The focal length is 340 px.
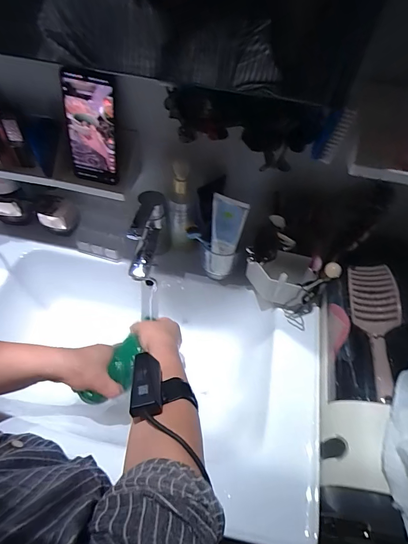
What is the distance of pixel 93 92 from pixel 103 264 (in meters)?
0.309

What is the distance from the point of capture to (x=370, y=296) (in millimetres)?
551

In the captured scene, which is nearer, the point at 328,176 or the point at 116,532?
the point at 116,532

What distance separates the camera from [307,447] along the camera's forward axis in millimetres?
480

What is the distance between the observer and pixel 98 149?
0.541 metres

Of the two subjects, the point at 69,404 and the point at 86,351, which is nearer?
the point at 86,351

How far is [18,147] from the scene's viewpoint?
560 millimetres

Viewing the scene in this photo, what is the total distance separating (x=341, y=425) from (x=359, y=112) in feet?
1.340

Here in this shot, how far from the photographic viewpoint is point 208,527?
0.862 feet

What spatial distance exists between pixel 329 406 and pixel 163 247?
0.393 metres

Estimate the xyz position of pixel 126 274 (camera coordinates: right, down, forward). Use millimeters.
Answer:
(-156, 5, 681)

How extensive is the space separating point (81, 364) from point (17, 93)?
1.391 ft

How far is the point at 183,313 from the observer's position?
0.713 m

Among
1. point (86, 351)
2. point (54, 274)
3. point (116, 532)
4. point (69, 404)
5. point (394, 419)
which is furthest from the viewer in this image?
point (54, 274)

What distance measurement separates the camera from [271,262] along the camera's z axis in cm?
56.2

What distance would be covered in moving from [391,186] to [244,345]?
0.388 m

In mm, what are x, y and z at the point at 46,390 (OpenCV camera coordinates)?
(-288, 217, 619)

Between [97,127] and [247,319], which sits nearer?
[97,127]

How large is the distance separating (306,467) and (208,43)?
70.4 cm

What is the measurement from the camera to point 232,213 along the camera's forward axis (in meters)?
0.507

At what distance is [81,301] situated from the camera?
2.335ft

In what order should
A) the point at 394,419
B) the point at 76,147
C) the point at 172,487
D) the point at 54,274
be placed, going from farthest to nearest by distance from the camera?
the point at 54,274
the point at 76,147
the point at 394,419
the point at 172,487

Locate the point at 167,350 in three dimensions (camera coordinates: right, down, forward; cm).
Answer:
(-5.4, 11.5, 49.2)
